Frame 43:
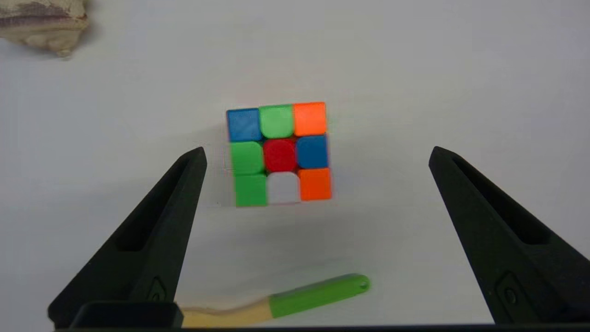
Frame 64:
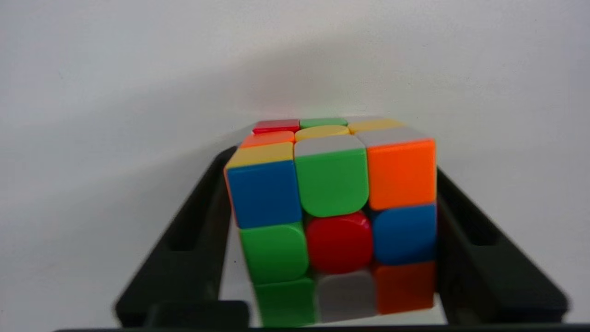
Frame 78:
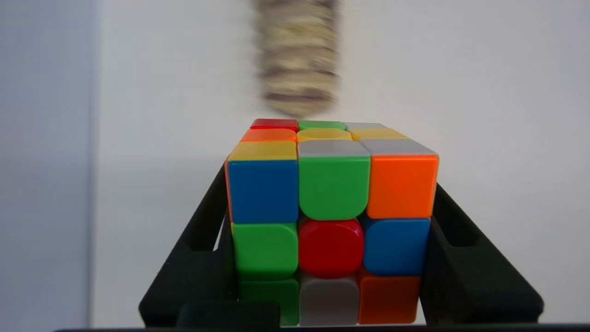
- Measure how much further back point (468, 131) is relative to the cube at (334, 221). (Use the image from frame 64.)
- Roughly 5.5 cm farther from the camera.
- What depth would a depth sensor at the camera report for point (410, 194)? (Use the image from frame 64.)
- The camera is 7.9 cm from point (410, 194).
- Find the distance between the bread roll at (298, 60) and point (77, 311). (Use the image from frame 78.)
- Somewhere around 33.6 cm.
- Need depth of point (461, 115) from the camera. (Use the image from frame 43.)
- The depth is 22.4 cm.
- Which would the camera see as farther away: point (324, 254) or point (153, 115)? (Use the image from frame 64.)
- That's point (153, 115).
